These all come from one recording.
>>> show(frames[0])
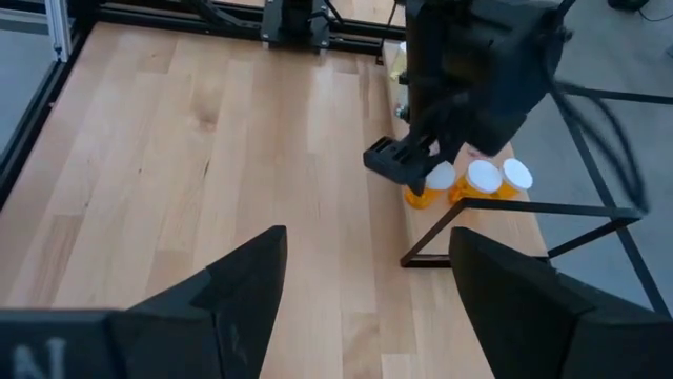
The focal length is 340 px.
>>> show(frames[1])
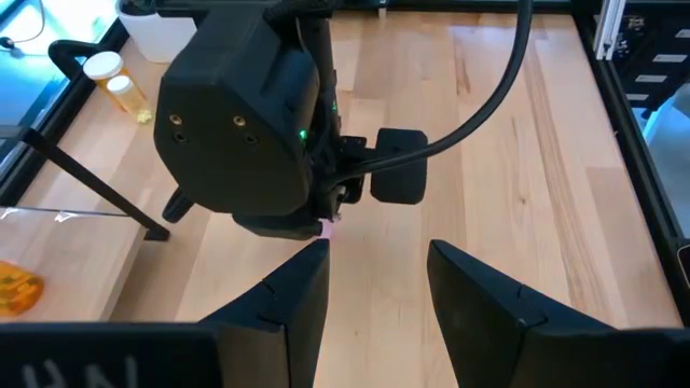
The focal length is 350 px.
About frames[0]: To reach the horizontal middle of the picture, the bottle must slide left.
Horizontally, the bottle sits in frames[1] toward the left.
